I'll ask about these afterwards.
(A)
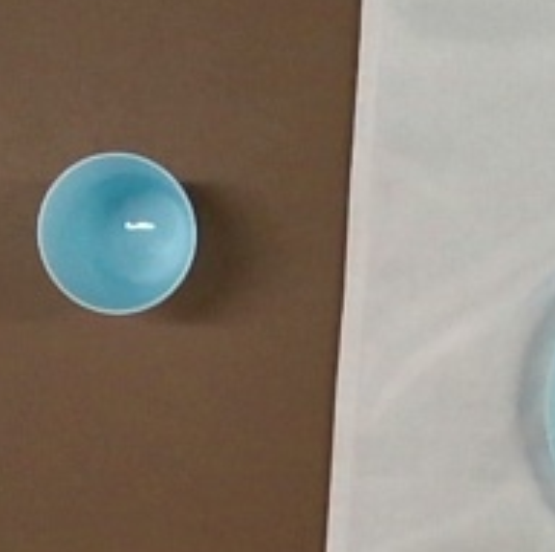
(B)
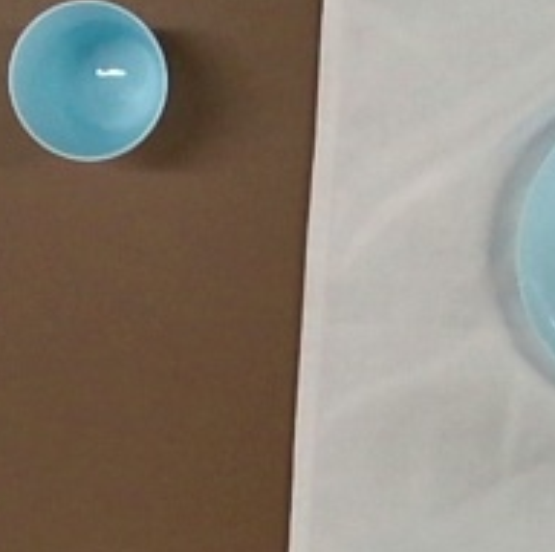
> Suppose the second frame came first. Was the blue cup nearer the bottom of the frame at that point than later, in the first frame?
no
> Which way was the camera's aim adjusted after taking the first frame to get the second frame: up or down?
down
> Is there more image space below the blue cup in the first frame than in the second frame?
no
